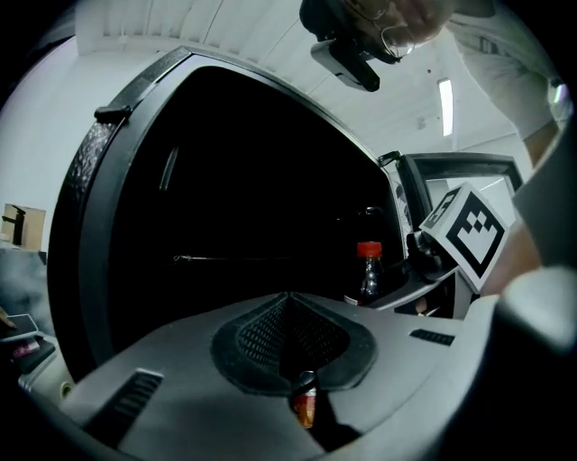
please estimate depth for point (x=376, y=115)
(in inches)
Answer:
61.7 inches.
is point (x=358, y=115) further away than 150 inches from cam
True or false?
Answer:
False.
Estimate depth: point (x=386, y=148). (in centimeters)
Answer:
222.3 centimeters.
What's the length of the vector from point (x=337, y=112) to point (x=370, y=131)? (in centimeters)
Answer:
74.2 centimeters.
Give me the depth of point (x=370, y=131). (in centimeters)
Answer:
189.7 centimeters.
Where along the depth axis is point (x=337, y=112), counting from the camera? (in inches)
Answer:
64.7 inches.
